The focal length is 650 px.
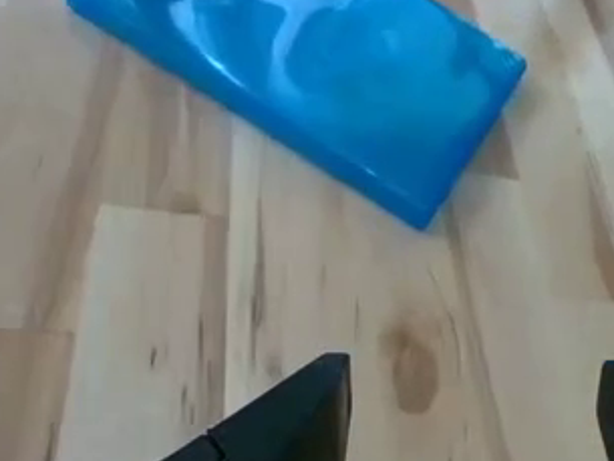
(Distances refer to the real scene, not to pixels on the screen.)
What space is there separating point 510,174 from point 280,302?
138 millimetres

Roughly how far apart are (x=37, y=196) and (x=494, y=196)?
18.3cm

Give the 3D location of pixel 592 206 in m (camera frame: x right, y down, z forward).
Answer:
(0.141, -0.013, 0.306)

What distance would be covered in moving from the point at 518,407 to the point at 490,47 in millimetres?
198

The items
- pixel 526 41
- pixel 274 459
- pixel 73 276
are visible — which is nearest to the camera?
pixel 274 459

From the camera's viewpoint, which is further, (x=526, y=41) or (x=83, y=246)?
(x=526, y=41)

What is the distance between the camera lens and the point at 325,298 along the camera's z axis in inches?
9.45

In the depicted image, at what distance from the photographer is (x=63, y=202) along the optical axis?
0.240 m

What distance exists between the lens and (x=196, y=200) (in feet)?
0.831

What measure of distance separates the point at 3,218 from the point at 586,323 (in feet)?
0.726

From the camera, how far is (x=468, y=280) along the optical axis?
260 mm

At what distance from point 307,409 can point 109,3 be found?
9.73 inches

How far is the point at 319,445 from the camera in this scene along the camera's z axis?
0.263 feet

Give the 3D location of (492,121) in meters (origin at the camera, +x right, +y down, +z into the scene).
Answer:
(0.090, -0.053, 0.310)

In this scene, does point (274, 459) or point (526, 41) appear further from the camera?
point (526, 41)

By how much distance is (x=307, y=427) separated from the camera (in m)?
0.077

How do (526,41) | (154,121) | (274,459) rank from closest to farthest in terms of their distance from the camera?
(274,459) → (154,121) → (526,41)

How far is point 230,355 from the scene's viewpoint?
8.64 inches

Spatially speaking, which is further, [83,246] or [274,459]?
[83,246]

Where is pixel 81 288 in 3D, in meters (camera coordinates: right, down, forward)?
(-0.070, 0.019, 0.223)

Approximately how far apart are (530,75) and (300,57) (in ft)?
0.463

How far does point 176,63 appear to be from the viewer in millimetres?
283

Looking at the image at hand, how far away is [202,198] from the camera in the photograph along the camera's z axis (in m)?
0.254
